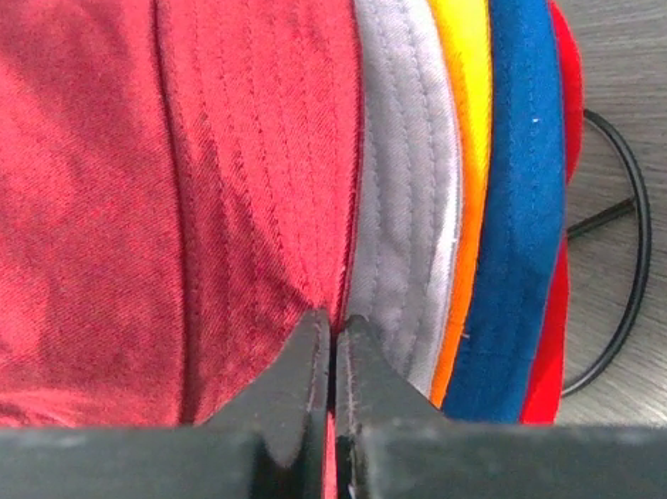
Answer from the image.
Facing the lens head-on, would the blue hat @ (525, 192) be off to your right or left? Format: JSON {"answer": "left"}
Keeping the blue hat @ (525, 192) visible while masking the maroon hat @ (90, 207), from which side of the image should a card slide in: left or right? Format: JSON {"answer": "left"}
